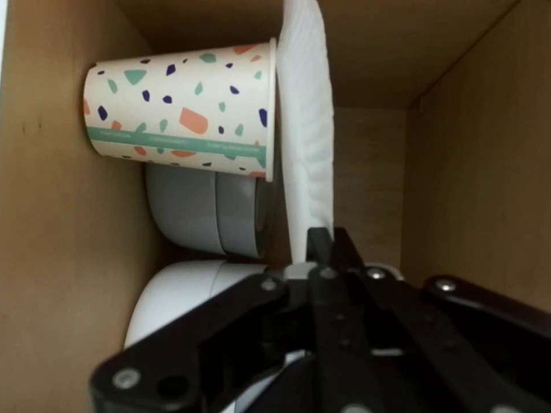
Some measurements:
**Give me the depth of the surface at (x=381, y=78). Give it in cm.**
39.4

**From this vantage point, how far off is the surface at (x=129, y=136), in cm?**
23.9

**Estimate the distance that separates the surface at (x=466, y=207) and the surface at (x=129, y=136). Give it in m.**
0.236

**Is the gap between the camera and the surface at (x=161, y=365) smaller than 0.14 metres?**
yep

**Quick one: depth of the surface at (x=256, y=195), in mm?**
344

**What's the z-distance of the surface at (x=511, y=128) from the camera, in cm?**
25.3

